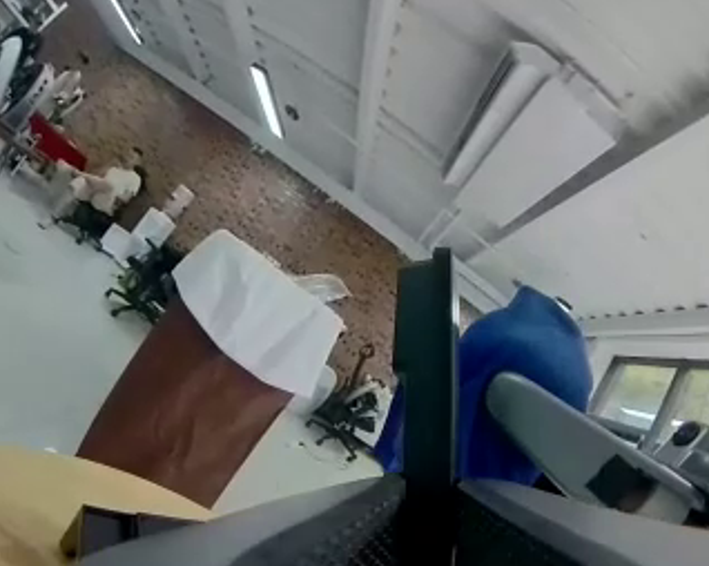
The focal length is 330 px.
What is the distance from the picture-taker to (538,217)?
8.307 feet

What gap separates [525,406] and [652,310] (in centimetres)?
361.7

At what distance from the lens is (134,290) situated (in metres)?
3.031

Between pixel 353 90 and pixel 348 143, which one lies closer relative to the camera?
pixel 353 90

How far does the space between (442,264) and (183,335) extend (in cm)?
82.7

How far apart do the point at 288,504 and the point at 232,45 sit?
4.817 metres

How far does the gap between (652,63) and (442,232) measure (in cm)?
289.0

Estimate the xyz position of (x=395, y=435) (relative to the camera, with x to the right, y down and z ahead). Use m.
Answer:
(0.020, 0.082, 0.169)

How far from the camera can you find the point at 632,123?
1.456 meters

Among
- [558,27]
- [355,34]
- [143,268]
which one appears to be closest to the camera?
[558,27]

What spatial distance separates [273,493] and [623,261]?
3316 mm

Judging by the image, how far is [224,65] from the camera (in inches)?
166.37

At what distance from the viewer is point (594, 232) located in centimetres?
236.6

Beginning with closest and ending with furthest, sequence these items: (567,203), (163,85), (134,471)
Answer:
(134,471)
(567,203)
(163,85)

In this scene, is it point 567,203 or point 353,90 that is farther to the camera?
point 353,90

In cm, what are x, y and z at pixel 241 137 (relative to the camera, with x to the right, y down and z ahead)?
(-166.9, -211.8, 479.8)

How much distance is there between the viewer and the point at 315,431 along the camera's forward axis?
10.859 ft

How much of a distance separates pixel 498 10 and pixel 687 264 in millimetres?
2219

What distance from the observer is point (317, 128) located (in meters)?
4.090

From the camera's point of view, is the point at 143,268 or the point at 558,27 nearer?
the point at 558,27

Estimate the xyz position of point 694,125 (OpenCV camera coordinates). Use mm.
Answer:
(1577, -834, 1057)

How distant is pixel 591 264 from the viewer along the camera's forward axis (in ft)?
8.761

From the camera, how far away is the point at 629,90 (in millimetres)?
1320
